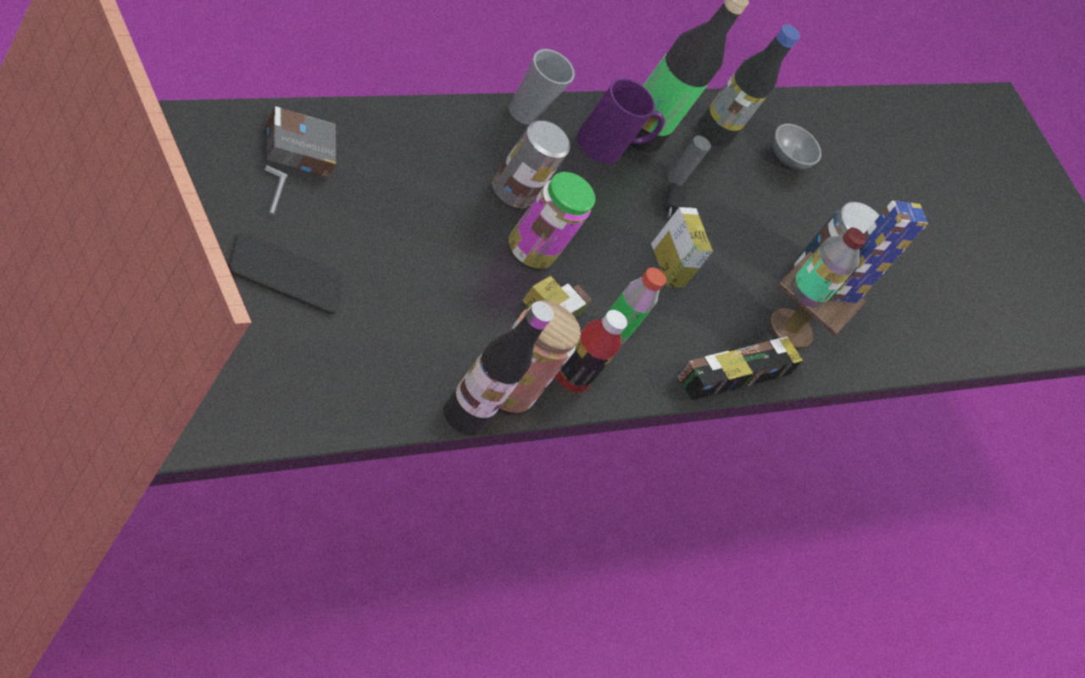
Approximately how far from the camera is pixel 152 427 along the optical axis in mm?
3031

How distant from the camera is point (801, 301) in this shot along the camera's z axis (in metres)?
3.676

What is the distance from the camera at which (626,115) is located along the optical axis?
12.258 feet

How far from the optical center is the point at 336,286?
11.167 feet

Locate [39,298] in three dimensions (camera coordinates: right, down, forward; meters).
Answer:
(-0.630, -0.050, 3.251)

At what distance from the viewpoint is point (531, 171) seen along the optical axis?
3605mm

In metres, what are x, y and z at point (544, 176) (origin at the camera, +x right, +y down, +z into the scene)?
(0.003, -0.226, 3.616)

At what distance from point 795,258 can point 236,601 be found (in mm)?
1005

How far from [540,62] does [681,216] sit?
310 millimetres

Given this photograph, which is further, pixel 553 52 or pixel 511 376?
pixel 553 52

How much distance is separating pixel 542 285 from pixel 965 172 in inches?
38.38

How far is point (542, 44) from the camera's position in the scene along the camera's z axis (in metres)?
5.147

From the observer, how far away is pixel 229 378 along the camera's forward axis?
323.7 centimetres

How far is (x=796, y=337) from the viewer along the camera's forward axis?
376.2cm

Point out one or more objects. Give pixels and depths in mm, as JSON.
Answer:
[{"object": "box", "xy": [559, 293], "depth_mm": 3551}]

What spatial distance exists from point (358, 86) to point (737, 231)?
1198mm

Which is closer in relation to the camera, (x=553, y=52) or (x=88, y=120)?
(x=88, y=120)
